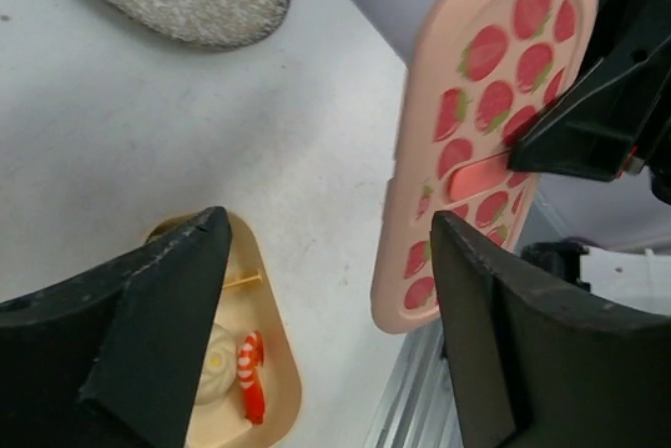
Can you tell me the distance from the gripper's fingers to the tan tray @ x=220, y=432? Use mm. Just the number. 309
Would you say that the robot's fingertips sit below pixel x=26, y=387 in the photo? no
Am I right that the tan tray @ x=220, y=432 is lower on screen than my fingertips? yes
